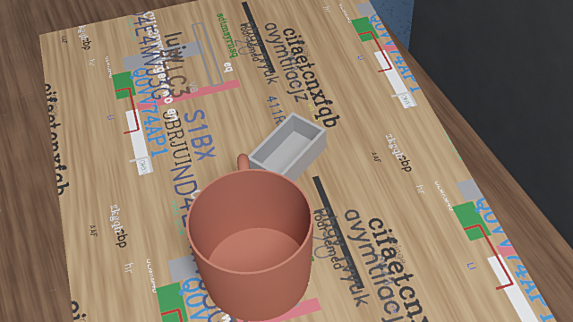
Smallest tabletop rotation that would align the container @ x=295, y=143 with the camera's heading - 40 degrees
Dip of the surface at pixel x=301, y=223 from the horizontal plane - 88 degrees
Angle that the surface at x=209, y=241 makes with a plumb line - 4 degrees
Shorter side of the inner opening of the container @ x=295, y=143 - 3.4 cm
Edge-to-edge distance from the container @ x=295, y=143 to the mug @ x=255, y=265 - 1.8 cm
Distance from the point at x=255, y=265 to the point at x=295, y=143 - 14.1 cm
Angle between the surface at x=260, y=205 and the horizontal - 87 degrees
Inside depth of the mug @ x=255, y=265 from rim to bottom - 7.8 cm
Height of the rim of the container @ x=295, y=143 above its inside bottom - 2.3 cm
